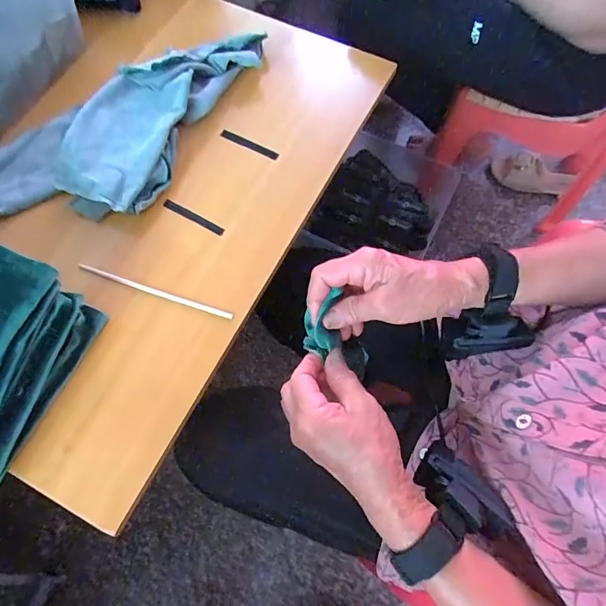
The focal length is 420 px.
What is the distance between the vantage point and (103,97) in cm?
46.0

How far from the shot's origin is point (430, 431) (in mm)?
433

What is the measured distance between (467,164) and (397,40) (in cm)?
43.5

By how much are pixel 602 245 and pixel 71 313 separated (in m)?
0.463

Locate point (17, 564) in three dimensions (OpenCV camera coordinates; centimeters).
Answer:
(-47.0, 43.0, 69.1)

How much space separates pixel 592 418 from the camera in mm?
283

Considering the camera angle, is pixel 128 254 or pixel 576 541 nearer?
pixel 576 541

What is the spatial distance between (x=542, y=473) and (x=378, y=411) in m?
0.120

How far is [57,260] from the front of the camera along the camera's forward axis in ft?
1.416

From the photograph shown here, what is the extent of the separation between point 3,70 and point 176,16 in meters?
0.263

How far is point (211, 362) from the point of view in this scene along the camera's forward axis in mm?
409

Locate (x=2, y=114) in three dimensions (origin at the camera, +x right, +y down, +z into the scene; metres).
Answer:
(-0.341, -0.213, 0.475)

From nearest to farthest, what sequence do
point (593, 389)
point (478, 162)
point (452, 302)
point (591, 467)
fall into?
point (591, 467), point (593, 389), point (452, 302), point (478, 162)

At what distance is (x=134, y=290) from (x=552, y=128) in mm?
732

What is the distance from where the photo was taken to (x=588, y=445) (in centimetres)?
26.8

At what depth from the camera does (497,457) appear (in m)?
0.353

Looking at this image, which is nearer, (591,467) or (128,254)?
(591,467)

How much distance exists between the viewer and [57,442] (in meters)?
0.376

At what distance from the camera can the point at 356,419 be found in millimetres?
321

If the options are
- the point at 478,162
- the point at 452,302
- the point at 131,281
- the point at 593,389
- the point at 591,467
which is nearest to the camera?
the point at 591,467

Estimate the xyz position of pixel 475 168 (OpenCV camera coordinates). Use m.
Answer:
(0.433, -0.339, 1.054)

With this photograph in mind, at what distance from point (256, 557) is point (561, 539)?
63.9 centimetres

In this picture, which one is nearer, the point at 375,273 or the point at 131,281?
the point at 375,273
